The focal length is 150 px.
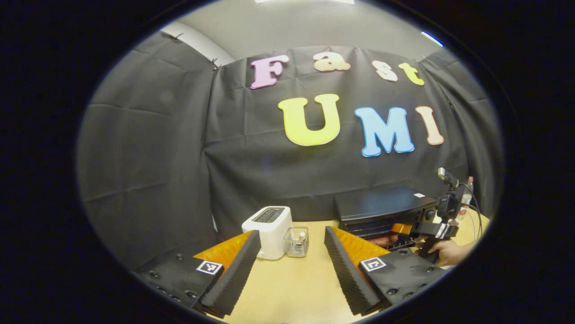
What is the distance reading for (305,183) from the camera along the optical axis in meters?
0.76

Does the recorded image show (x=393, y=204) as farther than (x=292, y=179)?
No

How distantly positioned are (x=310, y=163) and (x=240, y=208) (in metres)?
0.52

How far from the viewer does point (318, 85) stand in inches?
31.39

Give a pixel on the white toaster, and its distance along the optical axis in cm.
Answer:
(268,227), 41.7 cm

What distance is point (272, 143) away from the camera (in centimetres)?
79.6

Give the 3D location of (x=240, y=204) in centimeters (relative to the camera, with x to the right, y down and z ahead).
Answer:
(-28.9, 28.2, 81.1)

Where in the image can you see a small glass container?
[297, 242]

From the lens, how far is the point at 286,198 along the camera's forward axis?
2.534 ft

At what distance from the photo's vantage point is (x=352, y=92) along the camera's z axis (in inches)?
29.30

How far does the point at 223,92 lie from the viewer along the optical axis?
90.4 centimetres

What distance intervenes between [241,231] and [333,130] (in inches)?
35.26

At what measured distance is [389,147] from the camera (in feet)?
2.22

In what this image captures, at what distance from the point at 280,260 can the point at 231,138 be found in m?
0.78

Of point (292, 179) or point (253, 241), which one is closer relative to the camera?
point (253, 241)

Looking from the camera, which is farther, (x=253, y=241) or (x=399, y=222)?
(x=399, y=222)

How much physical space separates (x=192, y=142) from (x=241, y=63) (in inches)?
35.92

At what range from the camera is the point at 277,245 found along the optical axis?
0.42 metres

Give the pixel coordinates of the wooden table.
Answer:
[292, 287]

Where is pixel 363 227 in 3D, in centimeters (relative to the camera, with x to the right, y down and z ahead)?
(22.4, 21.2, 34.6)
